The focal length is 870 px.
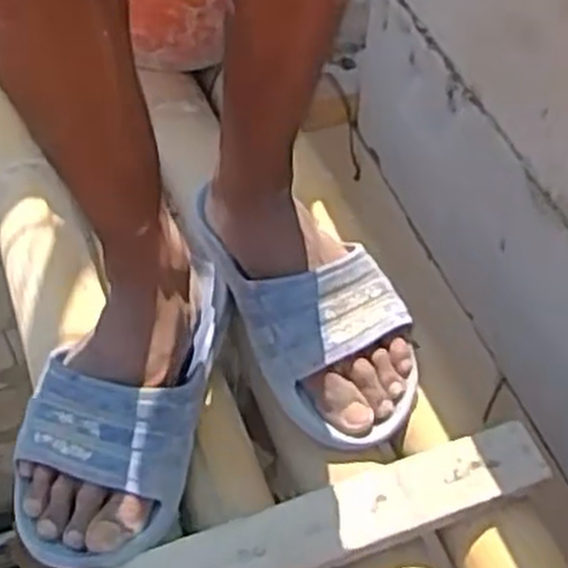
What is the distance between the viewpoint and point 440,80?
0.753m

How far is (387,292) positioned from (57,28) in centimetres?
31.6

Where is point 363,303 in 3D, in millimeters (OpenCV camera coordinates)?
(57, 14, 630)

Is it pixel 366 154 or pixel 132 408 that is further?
pixel 366 154

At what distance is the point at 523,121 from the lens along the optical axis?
0.641 m

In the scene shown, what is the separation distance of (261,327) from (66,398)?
14.6 cm

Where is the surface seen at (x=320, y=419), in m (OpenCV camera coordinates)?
(0.026, 0.095, 0.606)

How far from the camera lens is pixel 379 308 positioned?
633 millimetres

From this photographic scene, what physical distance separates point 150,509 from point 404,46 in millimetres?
476

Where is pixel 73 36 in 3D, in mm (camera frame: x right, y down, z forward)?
(-103, -121, 425)

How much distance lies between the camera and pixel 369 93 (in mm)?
886

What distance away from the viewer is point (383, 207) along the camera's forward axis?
37.63 inches

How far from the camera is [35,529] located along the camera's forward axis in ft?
1.801

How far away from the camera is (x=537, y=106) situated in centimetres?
62.3

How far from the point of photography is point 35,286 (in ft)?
2.264

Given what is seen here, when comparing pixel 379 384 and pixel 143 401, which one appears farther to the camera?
pixel 379 384

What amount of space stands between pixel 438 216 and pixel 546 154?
0.179 m

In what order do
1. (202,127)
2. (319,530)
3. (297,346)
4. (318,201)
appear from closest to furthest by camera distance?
(319,530) → (297,346) → (318,201) → (202,127)

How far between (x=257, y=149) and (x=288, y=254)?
83 mm

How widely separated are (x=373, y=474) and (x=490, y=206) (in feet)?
0.826

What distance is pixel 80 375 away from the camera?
1.846 ft

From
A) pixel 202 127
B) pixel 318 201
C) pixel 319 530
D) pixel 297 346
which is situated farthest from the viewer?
pixel 202 127

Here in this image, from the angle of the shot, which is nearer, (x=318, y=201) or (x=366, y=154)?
(x=318, y=201)
